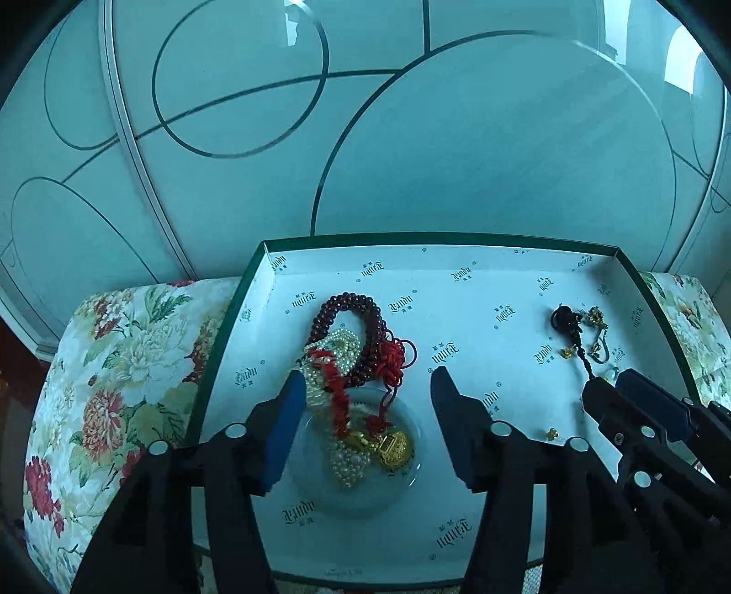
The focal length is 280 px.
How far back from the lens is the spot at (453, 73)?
Around 142 mm.
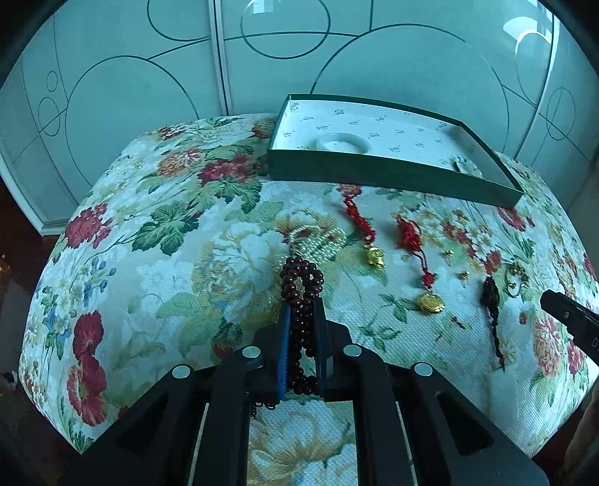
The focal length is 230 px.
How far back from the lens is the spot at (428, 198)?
Around 217 mm.
